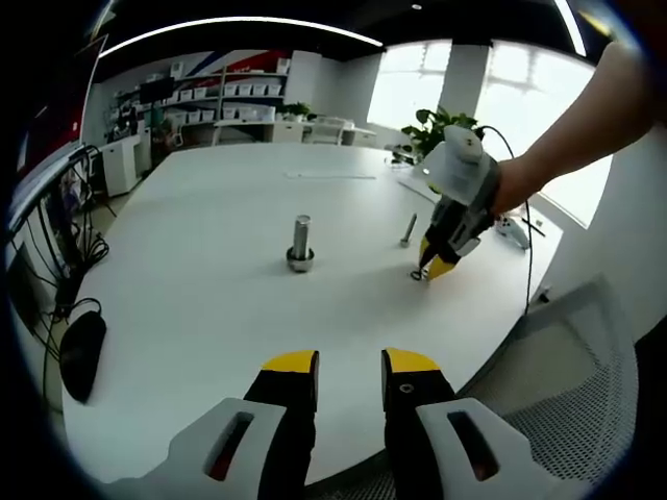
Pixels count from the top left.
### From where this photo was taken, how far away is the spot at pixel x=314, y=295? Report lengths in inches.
9.7 in

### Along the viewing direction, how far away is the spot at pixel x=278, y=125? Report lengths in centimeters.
244.9 cm

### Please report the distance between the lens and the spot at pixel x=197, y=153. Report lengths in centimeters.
69.8 cm

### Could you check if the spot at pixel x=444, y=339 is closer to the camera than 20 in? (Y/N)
Y

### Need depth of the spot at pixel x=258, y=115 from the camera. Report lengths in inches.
99.5 in

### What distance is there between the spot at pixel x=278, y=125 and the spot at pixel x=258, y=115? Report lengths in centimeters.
48.3 cm

